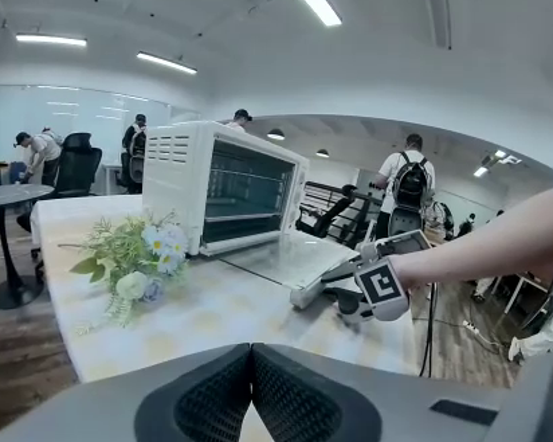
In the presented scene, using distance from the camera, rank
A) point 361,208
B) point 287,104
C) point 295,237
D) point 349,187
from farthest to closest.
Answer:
1. point 287,104
2. point 361,208
3. point 349,187
4. point 295,237

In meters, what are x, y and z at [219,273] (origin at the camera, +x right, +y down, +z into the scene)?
(-0.113, 0.104, 0.382)

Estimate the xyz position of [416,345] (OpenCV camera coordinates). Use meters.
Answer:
(0.256, 0.210, 0.287)

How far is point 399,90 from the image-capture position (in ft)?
8.621

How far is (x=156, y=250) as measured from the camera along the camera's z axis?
0.244m

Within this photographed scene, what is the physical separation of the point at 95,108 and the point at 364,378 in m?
5.132

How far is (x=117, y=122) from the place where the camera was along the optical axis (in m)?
3.329

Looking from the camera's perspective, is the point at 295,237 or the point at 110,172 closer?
the point at 295,237

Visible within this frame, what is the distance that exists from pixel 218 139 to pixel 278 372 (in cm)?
37.6

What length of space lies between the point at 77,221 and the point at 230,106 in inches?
192.34

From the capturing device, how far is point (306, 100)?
349.4 cm

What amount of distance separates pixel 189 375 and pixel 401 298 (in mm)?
262

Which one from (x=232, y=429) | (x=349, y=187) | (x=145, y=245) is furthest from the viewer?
(x=349, y=187)

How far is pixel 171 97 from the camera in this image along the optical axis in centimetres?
399.7

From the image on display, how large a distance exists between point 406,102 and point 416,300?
274.1 centimetres

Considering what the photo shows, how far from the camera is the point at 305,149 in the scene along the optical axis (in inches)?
207.42

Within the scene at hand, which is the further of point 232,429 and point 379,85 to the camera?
point 379,85

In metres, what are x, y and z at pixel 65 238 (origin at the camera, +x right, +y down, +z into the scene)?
(-0.504, 0.026, 0.336)

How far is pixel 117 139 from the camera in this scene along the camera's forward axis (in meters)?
3.426

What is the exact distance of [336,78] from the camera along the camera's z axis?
3.111 metres

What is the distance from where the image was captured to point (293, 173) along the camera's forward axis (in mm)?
627

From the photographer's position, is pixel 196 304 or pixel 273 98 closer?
pixel 196 304

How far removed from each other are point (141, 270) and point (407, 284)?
37.3 centimetres
